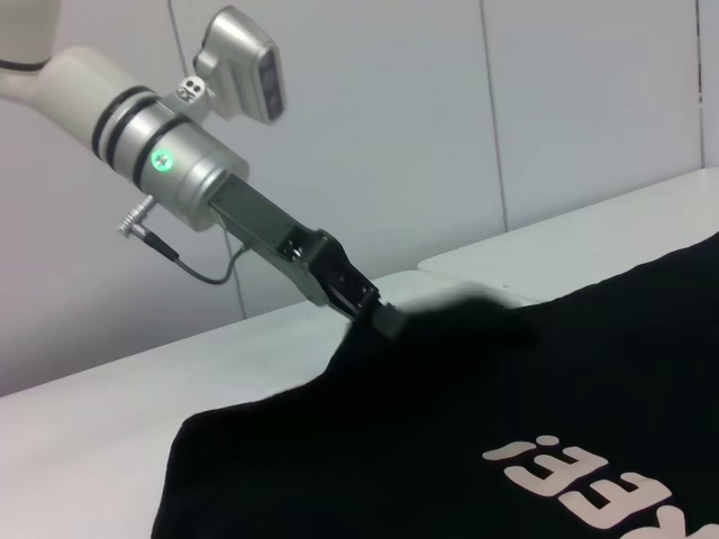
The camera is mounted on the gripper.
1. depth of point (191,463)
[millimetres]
462 mm
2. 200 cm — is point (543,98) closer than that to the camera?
yes
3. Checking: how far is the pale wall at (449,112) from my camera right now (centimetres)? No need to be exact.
92 cm
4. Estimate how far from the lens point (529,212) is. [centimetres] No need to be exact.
101 cm
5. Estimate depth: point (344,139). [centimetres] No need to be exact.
87 cm
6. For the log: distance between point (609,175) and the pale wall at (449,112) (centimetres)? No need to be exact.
31 cm
